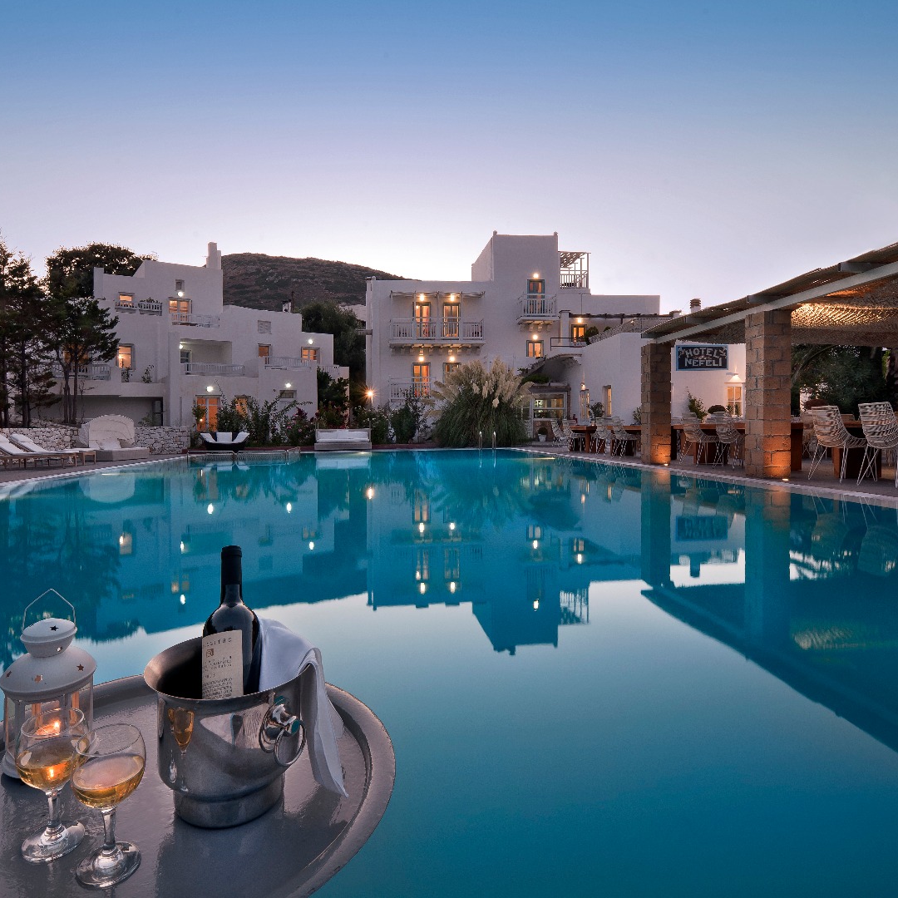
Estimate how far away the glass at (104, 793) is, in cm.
68.8
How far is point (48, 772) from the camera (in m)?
0.684
